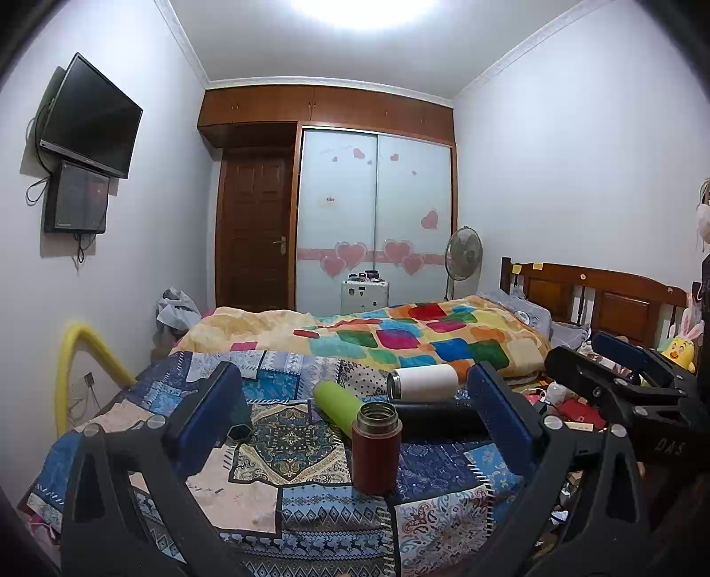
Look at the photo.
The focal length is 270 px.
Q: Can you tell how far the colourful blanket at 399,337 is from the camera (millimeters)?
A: Around 1064 millimeters.
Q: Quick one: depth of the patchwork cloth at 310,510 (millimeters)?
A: I'd estimate 244 millimeters.
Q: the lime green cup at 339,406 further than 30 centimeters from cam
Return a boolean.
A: True
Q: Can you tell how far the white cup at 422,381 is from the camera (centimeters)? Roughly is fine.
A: The camera is 50 centimeters from the white cup at 422,381.
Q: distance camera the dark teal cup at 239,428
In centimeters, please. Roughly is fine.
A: The depth is 37 centimeters.
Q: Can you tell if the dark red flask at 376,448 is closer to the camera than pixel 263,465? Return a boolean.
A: True
